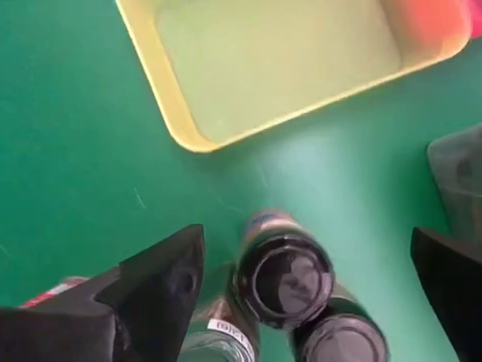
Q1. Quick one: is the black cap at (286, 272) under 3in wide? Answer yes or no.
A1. yes

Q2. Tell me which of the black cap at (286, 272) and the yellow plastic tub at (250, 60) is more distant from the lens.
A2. the yellow plastic tub

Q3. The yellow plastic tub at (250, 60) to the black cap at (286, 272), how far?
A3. 16.4cm

